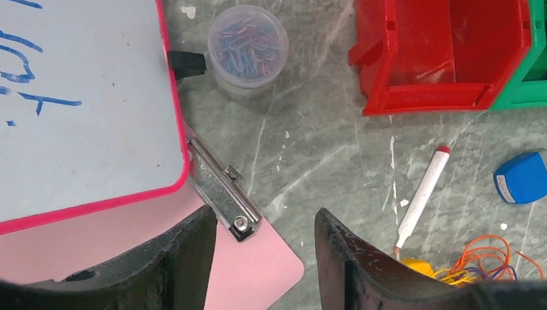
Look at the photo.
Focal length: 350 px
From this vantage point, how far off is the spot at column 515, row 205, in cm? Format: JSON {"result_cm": 34.4}
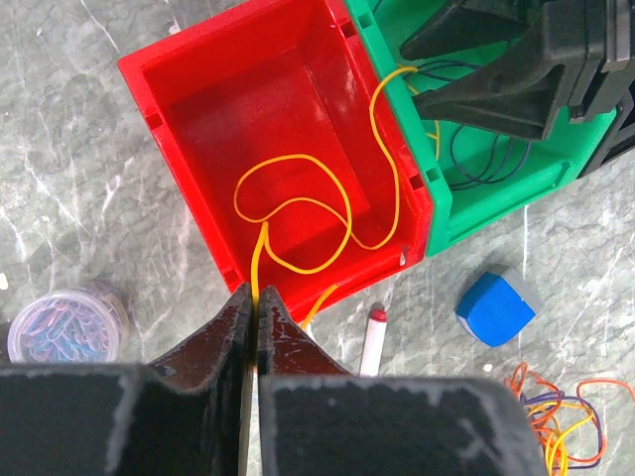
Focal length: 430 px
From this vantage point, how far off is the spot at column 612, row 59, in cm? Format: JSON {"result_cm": 16.2}
